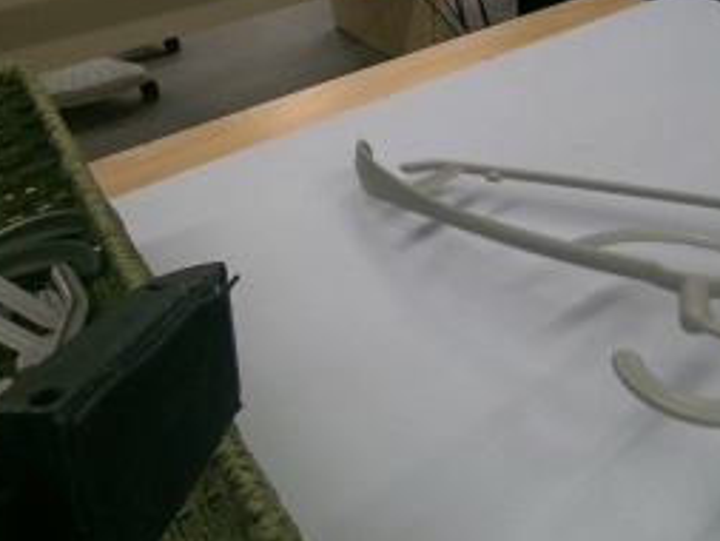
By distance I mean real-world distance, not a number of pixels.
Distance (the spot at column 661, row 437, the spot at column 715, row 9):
529 mm
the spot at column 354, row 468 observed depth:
264 mm
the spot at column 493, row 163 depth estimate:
420 mm
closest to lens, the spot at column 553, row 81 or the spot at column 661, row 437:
the spot at column 661, row 437
